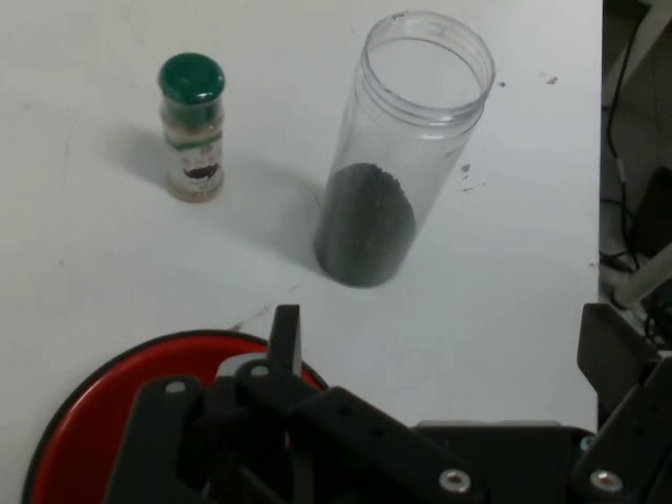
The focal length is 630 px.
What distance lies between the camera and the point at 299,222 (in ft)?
1.446

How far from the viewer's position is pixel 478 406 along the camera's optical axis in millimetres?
396

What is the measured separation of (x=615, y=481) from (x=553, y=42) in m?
0.535

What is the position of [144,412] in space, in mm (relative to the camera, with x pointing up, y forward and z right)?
(-30, 121, -36)

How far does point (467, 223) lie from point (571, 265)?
7.9 centimetres

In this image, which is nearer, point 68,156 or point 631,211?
point 68,156

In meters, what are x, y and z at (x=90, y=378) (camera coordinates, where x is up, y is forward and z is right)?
(-0.062, 0.309, -0.119)

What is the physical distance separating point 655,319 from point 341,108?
77.7 cm

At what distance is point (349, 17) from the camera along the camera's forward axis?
0.541 m

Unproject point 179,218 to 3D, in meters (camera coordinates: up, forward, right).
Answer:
(0.022, 0.429, -0.106)

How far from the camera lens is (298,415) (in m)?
0.116

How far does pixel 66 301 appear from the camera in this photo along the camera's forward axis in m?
0.391

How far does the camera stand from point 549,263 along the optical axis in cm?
45.3

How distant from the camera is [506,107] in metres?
0.518

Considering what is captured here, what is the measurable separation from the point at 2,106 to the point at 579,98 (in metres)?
0.445

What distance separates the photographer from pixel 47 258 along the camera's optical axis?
403 mm

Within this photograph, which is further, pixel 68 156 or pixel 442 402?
pixel 68 156

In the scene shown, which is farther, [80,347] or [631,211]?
[631,211]

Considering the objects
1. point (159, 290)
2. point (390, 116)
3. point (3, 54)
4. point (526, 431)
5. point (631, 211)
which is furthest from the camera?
point (631, 211)

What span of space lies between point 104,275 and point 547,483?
351mm

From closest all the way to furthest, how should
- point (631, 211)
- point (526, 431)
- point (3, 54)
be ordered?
point (526, 431), point (3, 54), point (631, 211)

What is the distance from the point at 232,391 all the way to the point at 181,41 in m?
0.428

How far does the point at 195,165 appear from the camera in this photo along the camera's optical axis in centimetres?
40.1
